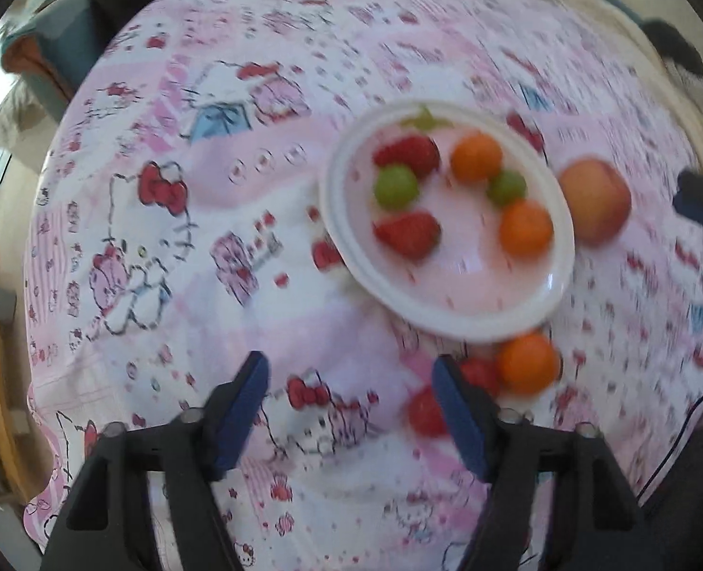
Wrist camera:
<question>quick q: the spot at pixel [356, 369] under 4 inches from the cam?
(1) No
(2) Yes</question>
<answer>1</answer>
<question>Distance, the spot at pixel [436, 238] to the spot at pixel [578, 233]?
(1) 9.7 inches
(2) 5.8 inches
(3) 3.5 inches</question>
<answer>2</answer>
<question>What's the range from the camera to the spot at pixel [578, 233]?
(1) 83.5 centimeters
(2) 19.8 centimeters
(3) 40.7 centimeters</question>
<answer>2</answer>
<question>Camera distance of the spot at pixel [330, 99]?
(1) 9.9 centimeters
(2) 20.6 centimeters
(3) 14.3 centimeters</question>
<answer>2</answer>
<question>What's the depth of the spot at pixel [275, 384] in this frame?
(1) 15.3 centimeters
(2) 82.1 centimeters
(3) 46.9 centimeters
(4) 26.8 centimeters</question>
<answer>1</answer>
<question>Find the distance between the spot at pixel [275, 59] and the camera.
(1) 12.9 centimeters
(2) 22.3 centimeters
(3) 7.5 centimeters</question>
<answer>2</answer>
